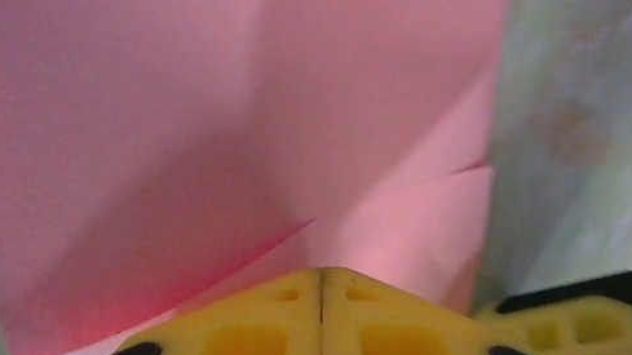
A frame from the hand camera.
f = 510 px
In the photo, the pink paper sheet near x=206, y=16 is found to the left of the gripper.
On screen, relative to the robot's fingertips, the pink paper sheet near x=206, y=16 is higher.
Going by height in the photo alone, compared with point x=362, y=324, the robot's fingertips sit higher.
